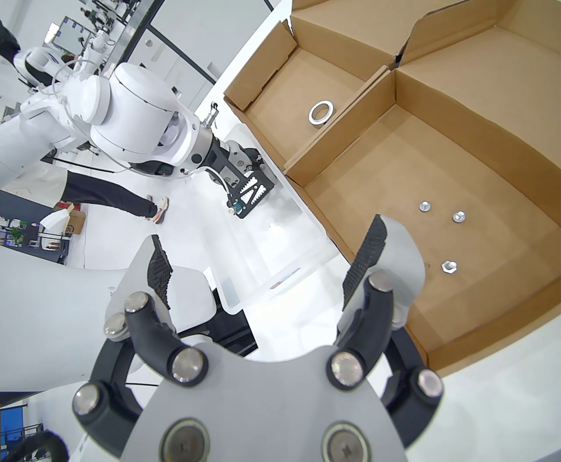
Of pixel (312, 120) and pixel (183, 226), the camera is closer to pixel (312, 120).
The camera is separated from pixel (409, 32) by 282 mm.
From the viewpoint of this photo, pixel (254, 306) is 410 mm away.
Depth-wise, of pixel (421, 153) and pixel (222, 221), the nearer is pixel (421, 153).
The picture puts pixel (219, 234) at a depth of 460 mm.
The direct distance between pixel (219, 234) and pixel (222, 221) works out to 54 mm.
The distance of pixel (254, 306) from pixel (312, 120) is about 379 mm.
